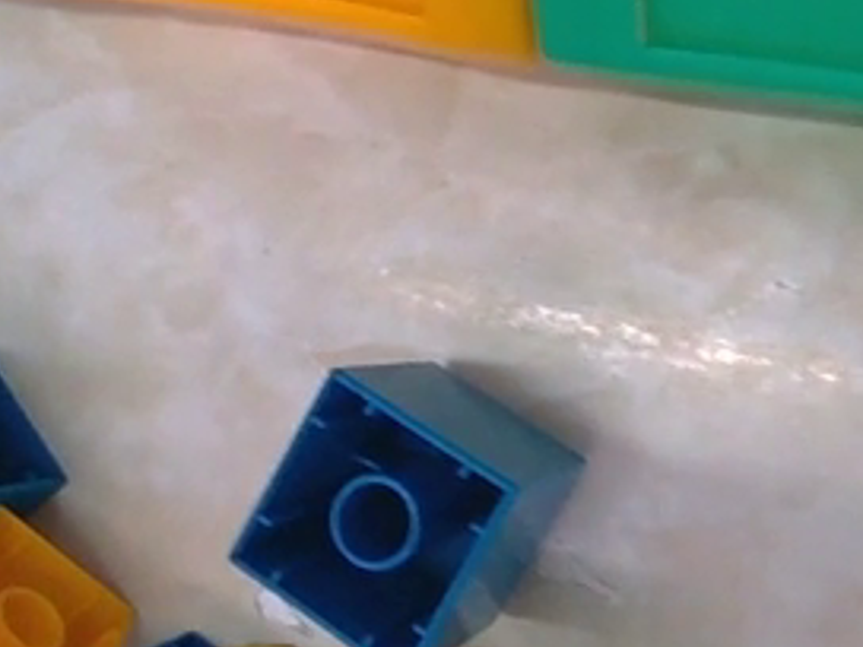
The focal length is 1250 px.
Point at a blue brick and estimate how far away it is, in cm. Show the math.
Location: (414, 496)
Opposite edges: (327, 630), (477, 395)
Size in pixels = sqrt((477 - 327)**2 + (630 - 395)**2) = 279 px
Actual size ~ 4.2 cm
Distance from the camera = focal length * actual size / size in pixels = 1250 * 4.2 / 279 = 18.8 cm
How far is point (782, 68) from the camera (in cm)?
17.1
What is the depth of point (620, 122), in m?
0.211
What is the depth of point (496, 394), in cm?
21.2
